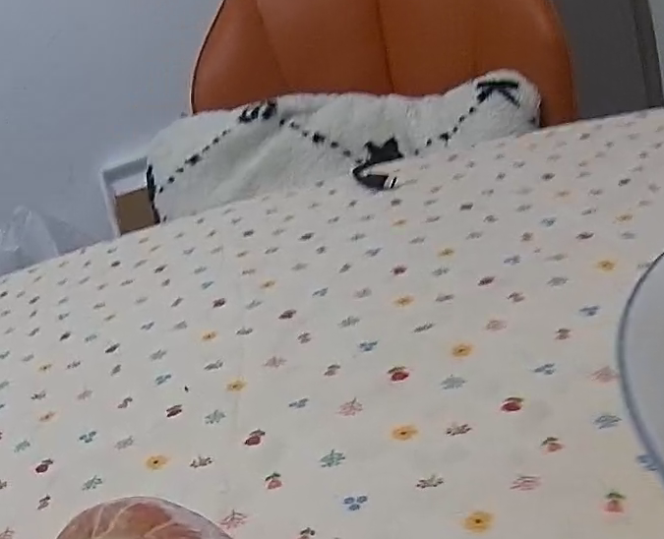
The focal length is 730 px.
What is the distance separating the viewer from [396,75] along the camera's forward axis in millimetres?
911

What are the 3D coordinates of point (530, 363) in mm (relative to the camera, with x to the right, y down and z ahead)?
(71, 31, 254)

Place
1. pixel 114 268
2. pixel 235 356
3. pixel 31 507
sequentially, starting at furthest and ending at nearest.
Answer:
1. pixel 114 268
2. pixel 235 356
3. pixel 31 507

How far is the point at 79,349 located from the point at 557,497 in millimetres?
252

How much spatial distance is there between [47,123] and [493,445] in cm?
166.6

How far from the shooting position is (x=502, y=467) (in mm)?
211

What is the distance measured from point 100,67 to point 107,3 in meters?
0.16

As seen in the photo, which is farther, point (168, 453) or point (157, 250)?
point (157, 250)

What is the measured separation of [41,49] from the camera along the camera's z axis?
1596 millimetres

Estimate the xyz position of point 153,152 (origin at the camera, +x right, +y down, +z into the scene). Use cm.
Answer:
(-21.6, -14.9, 89.6)

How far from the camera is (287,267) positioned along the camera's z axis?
37.9 centimetres

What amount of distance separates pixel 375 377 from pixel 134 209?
1.49m

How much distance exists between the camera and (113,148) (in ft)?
5.59

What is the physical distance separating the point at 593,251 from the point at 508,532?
164 millimetres

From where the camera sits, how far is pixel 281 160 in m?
0.82

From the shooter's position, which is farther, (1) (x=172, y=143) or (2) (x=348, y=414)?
(1) (x=172, y=143)

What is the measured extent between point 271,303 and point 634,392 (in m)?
0.21

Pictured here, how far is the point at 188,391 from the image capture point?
291mm

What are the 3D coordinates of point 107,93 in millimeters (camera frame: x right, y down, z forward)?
(-507, -428, 1651)

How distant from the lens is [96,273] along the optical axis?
45.0 cm

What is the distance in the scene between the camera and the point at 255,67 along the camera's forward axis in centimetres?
91.7

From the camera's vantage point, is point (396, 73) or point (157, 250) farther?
point (396, 73)

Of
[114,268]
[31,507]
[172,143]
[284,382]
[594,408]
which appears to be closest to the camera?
[594,408]
